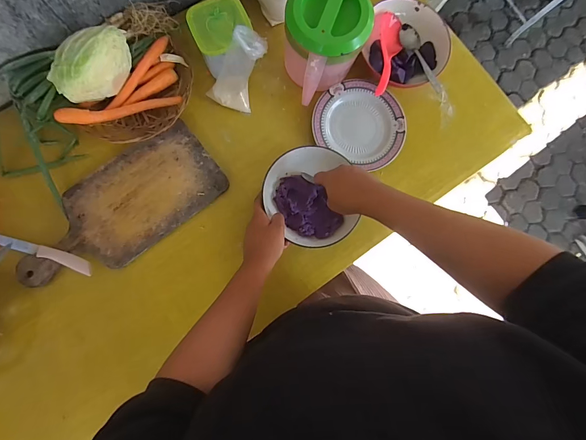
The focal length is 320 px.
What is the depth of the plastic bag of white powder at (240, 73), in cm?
56.6
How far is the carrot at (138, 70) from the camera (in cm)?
58.3
